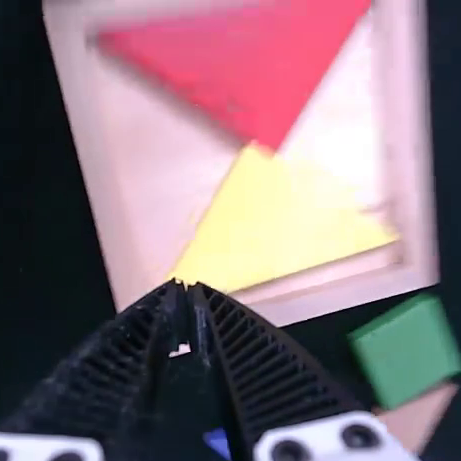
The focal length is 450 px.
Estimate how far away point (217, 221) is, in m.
0.17
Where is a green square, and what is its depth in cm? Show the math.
Pixel: (407, 351)
Opposite edges: (388, 311), (429, 389)
Span in the image = sqrt((429 - 388)**2 + (389 - 311)**2) = 88 px
True span ~ 3.6 cm
Distance = focal length * true span / span in the image = 450 * 3.6 / 88 = 18.4 cm
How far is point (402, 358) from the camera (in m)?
0.18
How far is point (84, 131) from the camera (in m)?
0.16
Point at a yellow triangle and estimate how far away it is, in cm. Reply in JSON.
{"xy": [282, 230], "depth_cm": 17.8}
